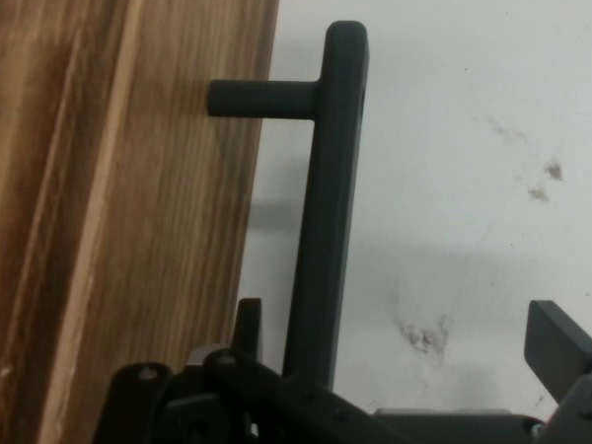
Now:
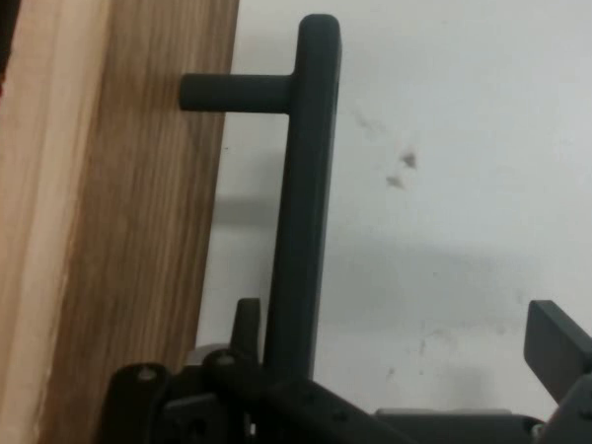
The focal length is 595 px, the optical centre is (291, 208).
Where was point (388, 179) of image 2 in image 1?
[531, 191]
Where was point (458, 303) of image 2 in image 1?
out of view
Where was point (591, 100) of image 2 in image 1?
out of view
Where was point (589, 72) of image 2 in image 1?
out of view
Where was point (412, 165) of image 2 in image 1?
[558, 177]
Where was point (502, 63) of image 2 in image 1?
out of view
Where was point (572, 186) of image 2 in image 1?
out of view
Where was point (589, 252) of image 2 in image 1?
out of view
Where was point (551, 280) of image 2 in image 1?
out of view
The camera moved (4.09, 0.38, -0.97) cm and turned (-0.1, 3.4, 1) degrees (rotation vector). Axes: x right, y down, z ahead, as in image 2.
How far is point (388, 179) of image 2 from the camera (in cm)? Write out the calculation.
Match in image 1: (531, 191)
Lens distortion: small
Without the rotation = (531, 191) rotated by (0.1, -3.4, -1) degrees = (491, 187)
Disparity in x = 491 - 388 = 103 px
Pixels from centre = 491 - 291 = 200 px
Depth = (focal length × move right - pixels from centre × move ahead) / disparity = (595 × 4.09 - 200 × (-0.97)) / 103 = (2433.55 - (-194)) / 103 = 2627.55 / 103 = 25.5 cm
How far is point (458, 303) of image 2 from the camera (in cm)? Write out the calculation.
Match in image 1: out of view, so can't triangulate
Estimated depth ≈ 24.5 cm
